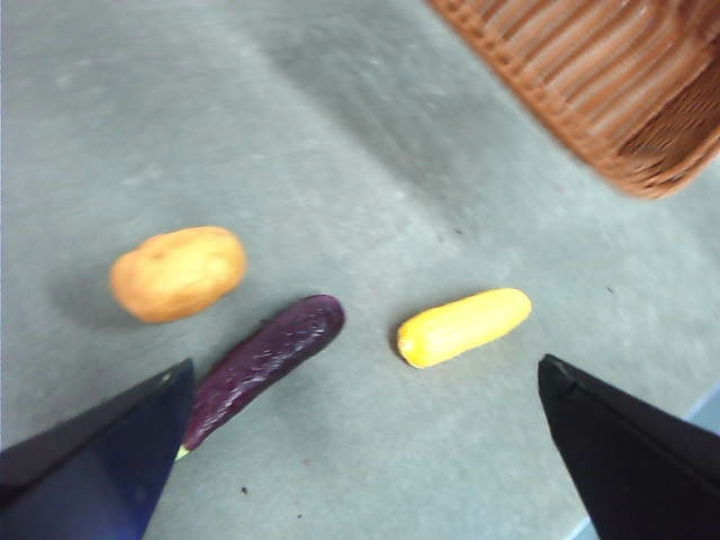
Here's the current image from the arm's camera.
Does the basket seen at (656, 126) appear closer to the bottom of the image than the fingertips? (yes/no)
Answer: no
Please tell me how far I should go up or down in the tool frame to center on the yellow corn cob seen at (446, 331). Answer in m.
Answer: down: 0.109 meters
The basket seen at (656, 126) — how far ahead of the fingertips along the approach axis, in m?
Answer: 0.281 meters
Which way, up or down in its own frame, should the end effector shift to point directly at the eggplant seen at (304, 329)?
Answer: down
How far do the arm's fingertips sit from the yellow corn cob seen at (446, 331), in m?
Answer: 0.266 meters
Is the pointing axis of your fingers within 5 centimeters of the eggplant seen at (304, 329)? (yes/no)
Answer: no
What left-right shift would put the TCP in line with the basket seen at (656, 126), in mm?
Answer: right: 214 millimeters
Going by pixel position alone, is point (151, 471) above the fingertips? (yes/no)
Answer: no
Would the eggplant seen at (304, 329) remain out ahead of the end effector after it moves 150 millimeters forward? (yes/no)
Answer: yes
